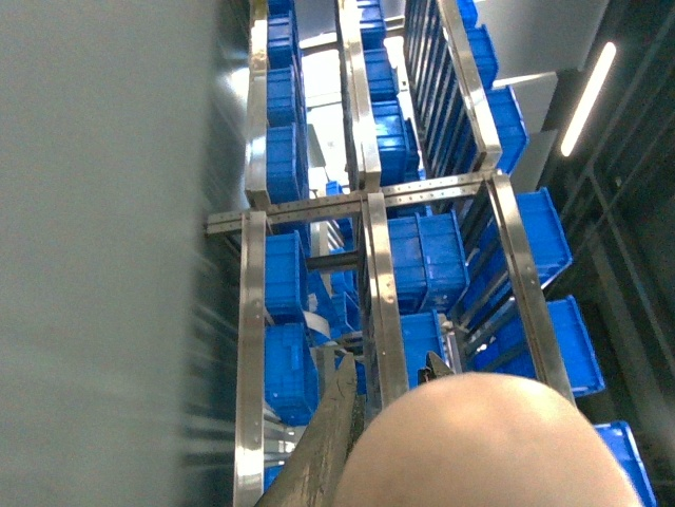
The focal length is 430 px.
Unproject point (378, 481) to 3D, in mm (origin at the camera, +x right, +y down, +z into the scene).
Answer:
(5, 35, 68)

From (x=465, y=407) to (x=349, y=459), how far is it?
23 millimetres

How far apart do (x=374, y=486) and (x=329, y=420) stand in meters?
0.018

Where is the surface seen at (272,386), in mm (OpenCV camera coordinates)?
(-296, 493, 1687)

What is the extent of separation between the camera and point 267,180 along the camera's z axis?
203.6cm

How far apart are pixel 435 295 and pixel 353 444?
175.2 centimetres

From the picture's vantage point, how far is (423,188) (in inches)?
78.51

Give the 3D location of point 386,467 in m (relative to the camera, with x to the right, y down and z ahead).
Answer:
(0.006, 0.033, 0.068)

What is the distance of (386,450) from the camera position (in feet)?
0.231

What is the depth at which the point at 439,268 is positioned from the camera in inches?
68.88

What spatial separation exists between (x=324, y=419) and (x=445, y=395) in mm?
25

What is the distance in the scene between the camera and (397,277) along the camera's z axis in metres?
1.755

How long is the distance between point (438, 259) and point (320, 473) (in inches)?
68.39

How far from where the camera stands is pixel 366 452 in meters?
0.073

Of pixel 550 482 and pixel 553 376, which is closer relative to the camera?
pixel 550 482

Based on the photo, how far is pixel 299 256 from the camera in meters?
1.889

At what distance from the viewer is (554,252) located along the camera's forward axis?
167.8 cm

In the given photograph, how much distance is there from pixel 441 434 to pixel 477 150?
2.032 m

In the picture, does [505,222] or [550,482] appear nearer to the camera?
[550,482]

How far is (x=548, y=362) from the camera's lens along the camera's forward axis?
147.1 cm

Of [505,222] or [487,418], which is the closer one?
[487,418]
